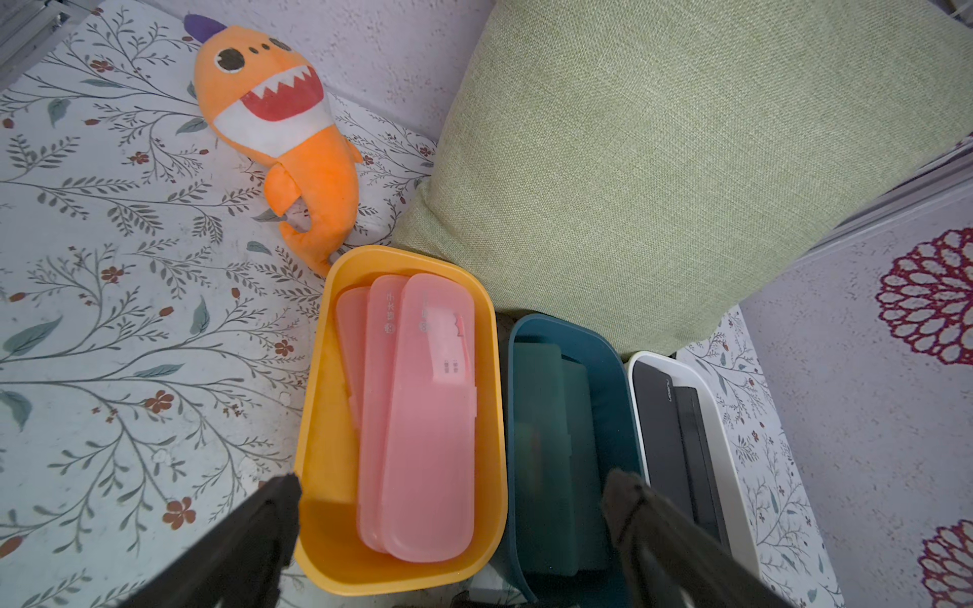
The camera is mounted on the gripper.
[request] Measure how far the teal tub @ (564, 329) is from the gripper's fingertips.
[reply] 0.307 m.
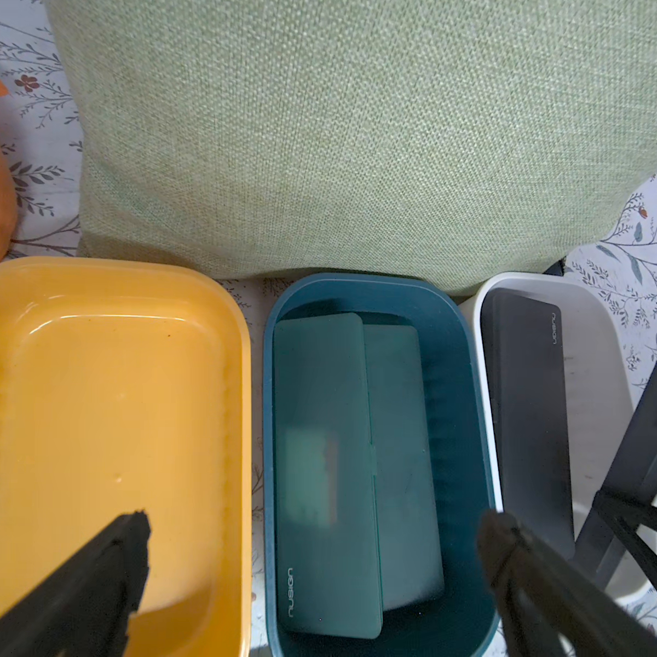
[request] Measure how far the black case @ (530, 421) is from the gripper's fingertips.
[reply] 0.267 m.
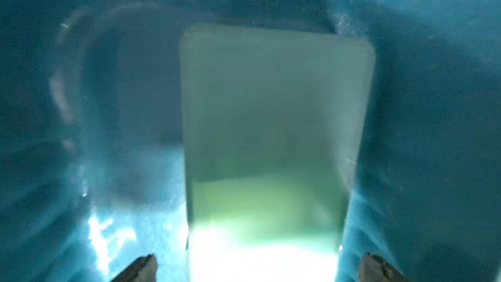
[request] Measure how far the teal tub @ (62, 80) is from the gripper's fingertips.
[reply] 0.110 m.
